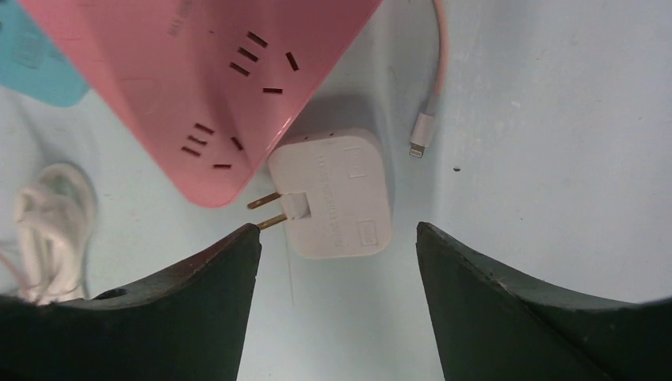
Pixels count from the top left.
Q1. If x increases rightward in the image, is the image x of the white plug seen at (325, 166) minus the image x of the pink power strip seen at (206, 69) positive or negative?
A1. positive

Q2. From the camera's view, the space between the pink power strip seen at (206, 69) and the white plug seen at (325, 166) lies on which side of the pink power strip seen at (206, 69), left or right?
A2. right

